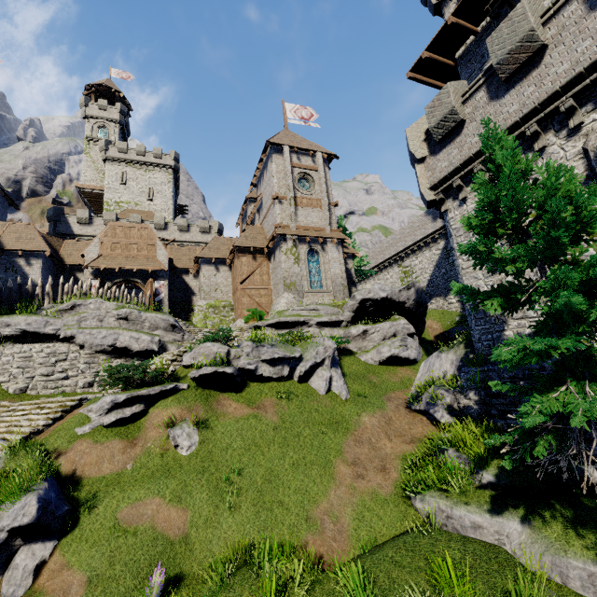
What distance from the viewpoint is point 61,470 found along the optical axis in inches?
368

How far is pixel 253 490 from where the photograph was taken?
9.56 meters

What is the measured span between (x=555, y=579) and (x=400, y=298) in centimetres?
1662

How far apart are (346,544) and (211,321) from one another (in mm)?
21064

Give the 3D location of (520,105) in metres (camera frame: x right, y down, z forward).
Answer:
(7.60, -6.61, 10.24)

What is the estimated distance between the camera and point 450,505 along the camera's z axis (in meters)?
8.30

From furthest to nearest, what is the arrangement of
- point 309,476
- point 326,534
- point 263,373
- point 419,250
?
point 419,250, point 263,373, point 309,476, point 326,534

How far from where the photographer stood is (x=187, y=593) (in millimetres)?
7207

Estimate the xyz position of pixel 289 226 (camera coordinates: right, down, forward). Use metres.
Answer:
(-0.77, -6.30, 26.03)

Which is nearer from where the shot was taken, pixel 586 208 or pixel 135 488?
pixel 586 208

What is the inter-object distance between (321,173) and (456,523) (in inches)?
1062

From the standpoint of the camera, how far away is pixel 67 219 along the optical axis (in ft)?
126

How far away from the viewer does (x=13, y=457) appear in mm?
8984

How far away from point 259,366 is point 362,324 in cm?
1054

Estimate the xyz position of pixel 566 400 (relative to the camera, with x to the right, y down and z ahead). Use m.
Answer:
(5.02, 1.91, 5.59)

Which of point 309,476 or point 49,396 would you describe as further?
point 49,396

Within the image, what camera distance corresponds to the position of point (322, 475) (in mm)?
10297

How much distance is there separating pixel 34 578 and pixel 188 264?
2627cm

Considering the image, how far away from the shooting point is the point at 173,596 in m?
7.07

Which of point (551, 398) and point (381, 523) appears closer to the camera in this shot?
point (551, 398)

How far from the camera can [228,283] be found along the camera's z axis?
28875 mm

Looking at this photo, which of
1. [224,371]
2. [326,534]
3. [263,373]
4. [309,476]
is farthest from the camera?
[263,373]

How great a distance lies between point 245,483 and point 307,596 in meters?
3.56
